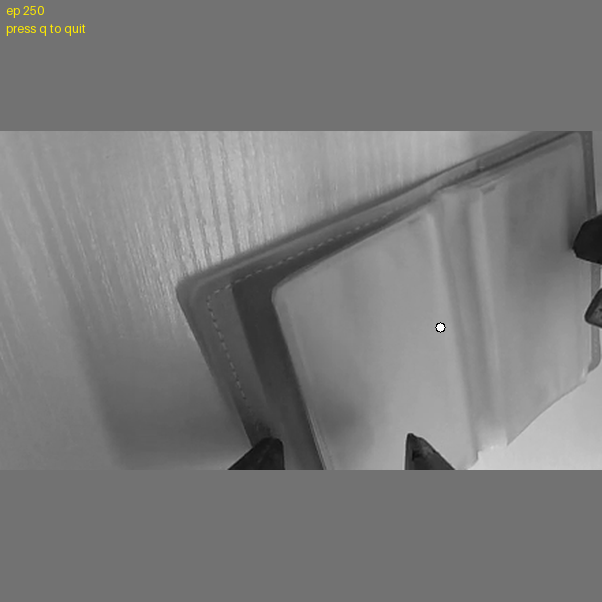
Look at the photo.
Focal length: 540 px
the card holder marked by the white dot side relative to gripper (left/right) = right
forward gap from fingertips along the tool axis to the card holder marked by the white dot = 38 mm
